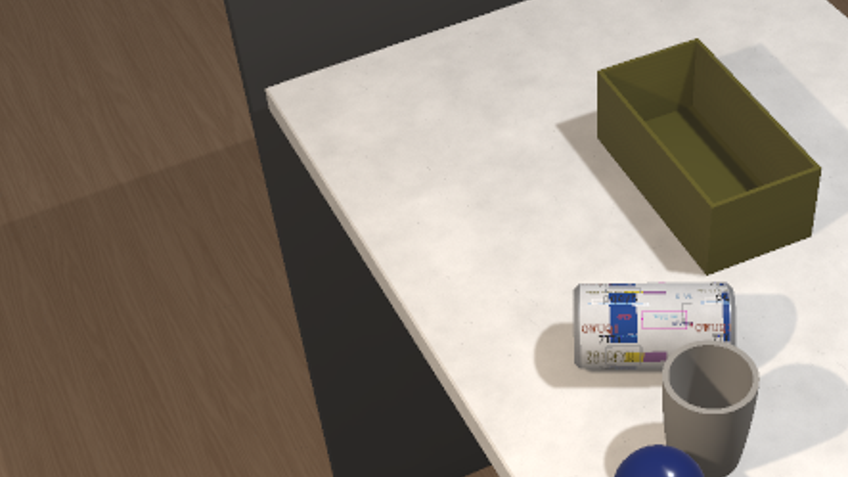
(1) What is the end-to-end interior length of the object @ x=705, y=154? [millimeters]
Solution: 192
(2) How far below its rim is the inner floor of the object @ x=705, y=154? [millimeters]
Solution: 73
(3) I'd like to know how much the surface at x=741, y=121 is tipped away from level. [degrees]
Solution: 90
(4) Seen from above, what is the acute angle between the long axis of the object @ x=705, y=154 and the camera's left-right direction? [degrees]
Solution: 68
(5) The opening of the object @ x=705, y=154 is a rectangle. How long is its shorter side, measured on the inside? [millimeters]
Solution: 94
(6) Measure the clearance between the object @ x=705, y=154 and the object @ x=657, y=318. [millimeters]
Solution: 52
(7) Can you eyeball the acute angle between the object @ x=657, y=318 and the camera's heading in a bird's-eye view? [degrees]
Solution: 81
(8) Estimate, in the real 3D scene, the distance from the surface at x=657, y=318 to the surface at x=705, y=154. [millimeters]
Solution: 265
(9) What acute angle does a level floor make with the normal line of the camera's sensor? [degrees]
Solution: 44
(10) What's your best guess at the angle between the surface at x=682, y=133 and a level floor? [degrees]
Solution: 0
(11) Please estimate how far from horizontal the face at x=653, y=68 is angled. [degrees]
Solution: 90
